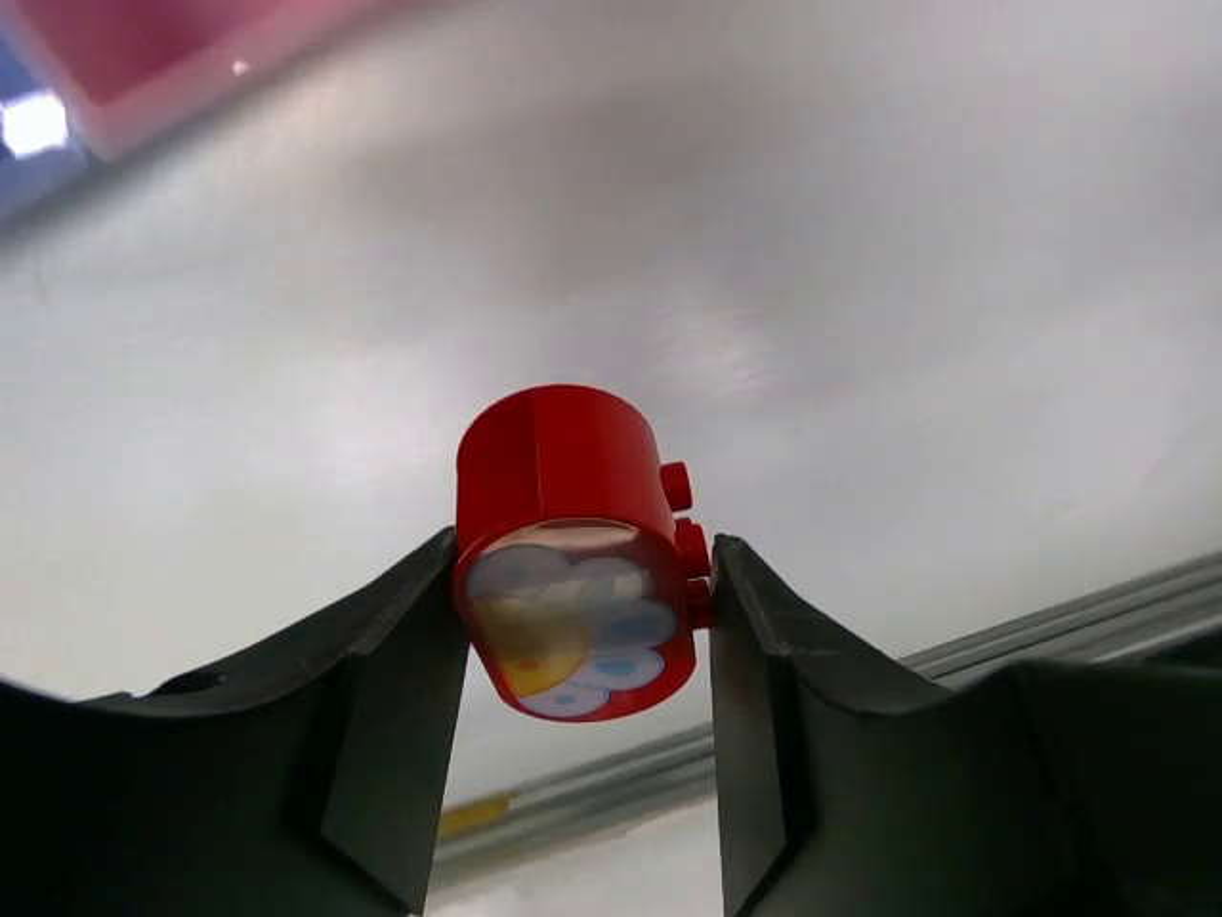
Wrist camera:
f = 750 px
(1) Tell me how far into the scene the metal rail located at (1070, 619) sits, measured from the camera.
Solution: Around 36cm.
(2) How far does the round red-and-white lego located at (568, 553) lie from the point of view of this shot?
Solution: Around 12cm.
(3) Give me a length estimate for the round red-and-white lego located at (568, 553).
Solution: Around 7cm.
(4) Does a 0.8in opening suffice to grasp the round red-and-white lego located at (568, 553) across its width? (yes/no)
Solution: No.
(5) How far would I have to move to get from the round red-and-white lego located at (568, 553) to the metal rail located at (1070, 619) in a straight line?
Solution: Around 33cm.
